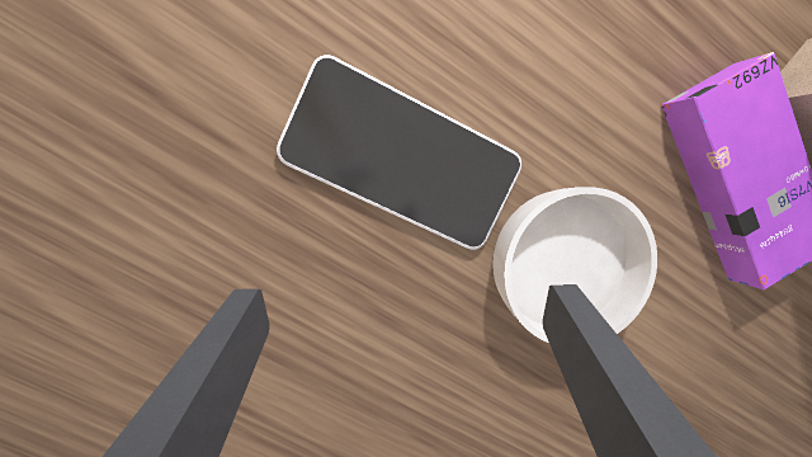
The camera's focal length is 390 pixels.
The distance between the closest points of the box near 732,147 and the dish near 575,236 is 0.061 m.
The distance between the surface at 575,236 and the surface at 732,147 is 0.117 m.
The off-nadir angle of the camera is 11°.
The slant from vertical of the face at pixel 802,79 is 0°.
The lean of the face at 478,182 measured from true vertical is 90°.
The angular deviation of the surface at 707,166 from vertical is 0°.
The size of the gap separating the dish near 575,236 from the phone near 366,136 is 0.008 m.
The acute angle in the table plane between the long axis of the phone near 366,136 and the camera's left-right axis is 25°.
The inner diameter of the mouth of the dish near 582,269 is 0.101 m.
